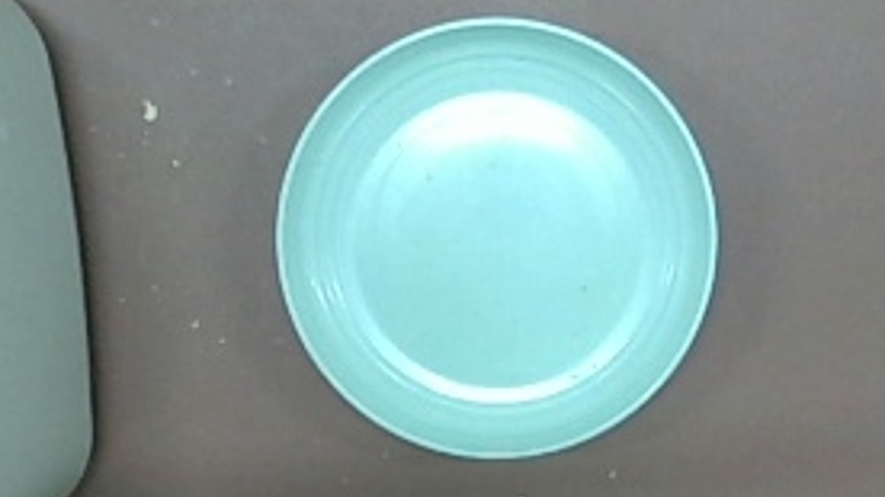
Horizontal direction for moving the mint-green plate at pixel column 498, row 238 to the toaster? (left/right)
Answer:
left
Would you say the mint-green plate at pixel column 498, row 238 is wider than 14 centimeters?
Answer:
yes
